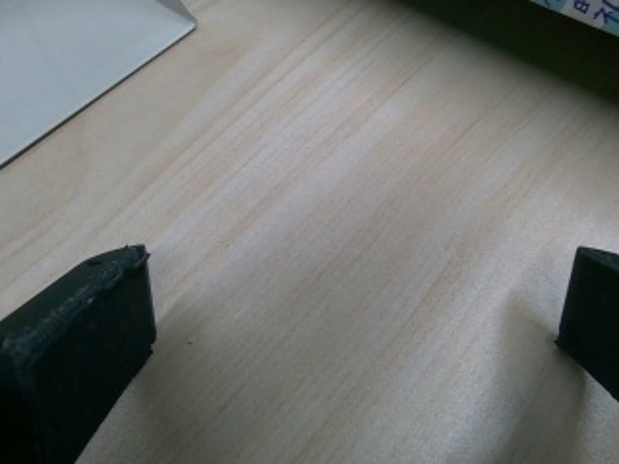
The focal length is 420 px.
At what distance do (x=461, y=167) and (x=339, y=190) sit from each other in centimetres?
3.5

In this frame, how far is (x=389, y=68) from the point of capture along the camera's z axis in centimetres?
13.5

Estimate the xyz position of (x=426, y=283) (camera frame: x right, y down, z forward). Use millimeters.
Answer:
(29, 13, 102)

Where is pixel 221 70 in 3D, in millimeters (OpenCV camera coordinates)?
(-28, -52, 136)

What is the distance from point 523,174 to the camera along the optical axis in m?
0.115

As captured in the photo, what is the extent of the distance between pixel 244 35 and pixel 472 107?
0.079m

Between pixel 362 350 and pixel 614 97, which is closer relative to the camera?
pixel 362 350

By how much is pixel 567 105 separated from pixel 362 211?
7.5 cm

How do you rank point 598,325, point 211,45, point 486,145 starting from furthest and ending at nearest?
1. point 211,45
2. point 486,145
3. point 598,325

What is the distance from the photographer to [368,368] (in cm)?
9.3

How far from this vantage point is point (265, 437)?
3.45 inches

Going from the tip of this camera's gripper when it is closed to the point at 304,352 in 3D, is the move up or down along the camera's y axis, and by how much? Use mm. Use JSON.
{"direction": "down", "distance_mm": 20}

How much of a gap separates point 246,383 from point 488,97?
0.354ft

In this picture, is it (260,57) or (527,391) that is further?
(260,57)

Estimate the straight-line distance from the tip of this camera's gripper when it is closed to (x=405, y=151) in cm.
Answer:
3.5

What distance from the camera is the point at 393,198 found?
113 millimetres

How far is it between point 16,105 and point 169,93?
4.6cm

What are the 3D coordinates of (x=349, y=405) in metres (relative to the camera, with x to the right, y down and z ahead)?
(0.009, 0.037, 0.090)

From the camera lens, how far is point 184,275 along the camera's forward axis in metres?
0.104

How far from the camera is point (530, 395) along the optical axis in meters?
0.090

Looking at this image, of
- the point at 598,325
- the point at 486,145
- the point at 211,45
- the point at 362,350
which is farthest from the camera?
the point at 211,45

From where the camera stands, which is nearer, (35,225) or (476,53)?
(35,225)

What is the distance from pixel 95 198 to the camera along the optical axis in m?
0.115

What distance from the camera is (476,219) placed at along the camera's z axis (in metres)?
0.109

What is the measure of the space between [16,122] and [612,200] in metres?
0.171

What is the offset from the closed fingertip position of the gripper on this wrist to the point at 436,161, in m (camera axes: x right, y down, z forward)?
(0.024, -0.027, 0.005)

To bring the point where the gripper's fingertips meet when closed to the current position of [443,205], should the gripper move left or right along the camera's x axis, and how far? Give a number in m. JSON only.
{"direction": "right", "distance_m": 0.024}
